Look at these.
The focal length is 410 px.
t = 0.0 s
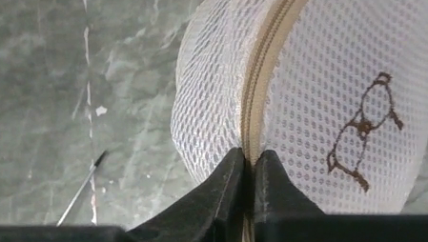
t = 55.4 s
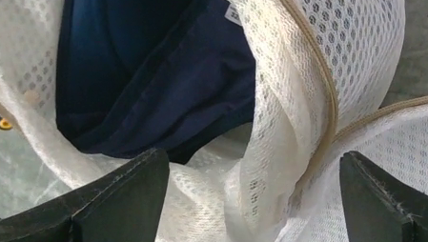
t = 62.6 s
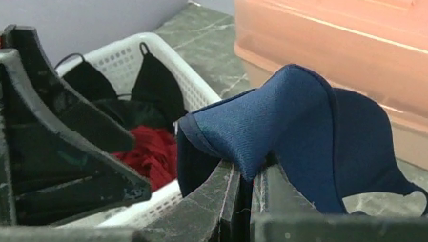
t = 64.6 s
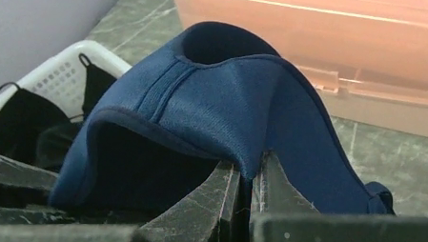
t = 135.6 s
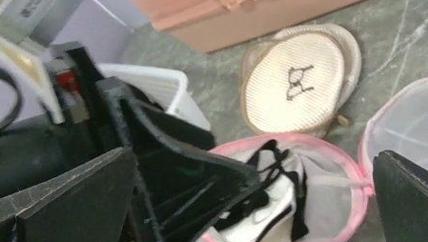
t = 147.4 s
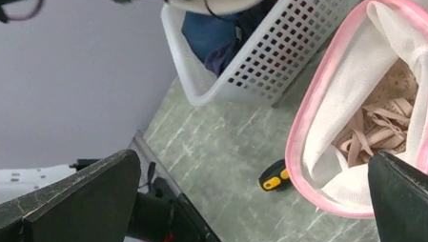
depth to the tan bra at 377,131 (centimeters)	33.3
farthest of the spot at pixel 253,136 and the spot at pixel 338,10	spot at pixel 253,136
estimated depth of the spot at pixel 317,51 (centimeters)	50.0
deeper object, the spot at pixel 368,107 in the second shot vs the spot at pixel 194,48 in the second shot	spot at pixel 194,48 in the second shot
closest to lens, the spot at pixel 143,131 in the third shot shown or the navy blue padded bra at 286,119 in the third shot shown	navy blue padded bra at 286,119 in the third shot shown
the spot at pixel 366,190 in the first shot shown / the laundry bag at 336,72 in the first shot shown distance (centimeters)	6.8
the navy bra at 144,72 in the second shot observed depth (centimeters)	21.0
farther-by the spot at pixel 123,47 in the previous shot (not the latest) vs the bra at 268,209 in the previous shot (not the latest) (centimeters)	73.9
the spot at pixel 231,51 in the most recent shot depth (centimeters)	51.8
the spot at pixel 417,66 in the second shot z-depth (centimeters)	19.6
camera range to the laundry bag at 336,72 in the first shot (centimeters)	15.6
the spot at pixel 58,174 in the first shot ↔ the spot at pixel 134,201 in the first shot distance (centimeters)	6.2
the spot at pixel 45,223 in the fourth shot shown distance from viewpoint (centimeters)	16.6
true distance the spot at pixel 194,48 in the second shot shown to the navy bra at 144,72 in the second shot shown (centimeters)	2.8
